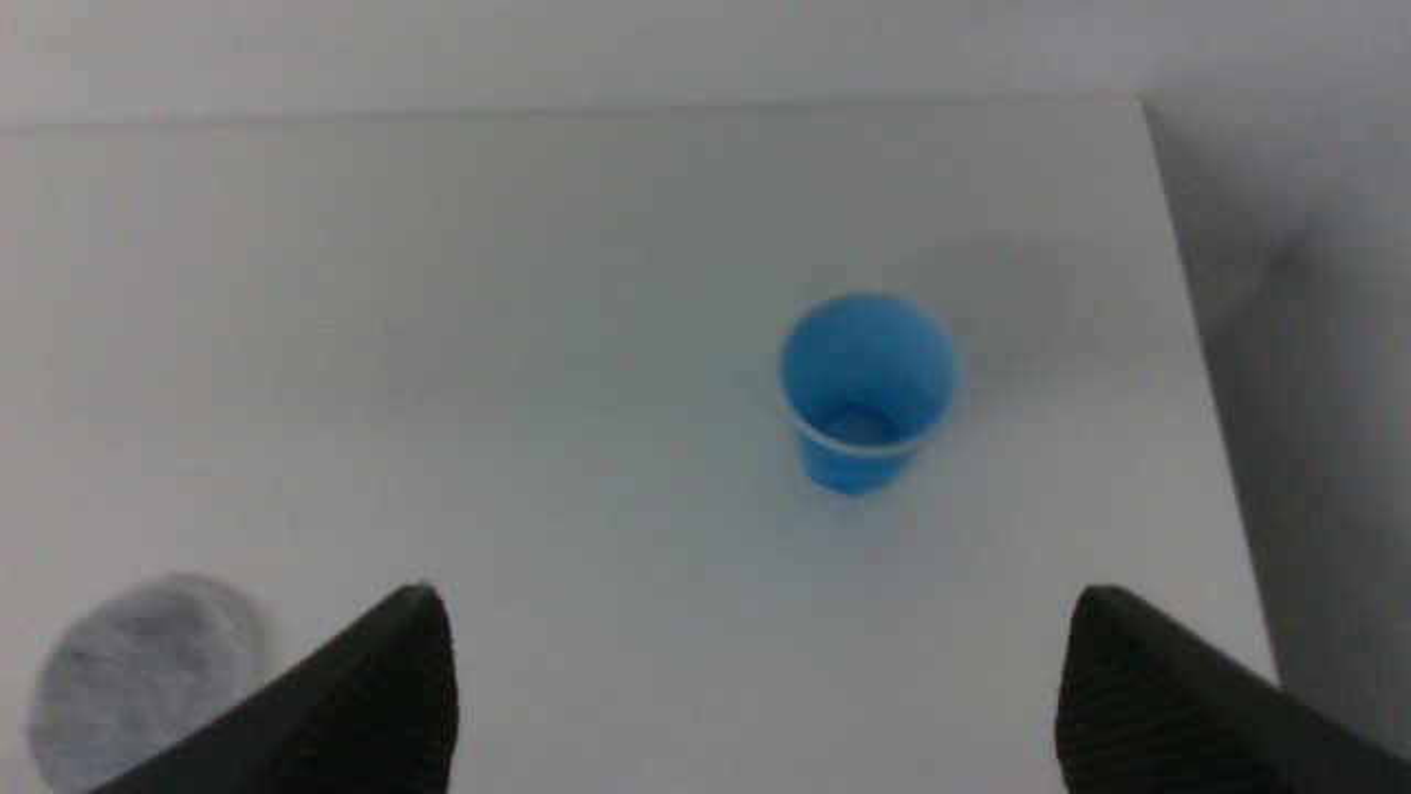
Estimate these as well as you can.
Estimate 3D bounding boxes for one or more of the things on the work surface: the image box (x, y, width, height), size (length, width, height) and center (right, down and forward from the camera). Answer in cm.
1. blue plastic cup: [780, 293, 181, 203], [6.4, 6.2, 7.5], [6.6, 0.8, 41.5] cm

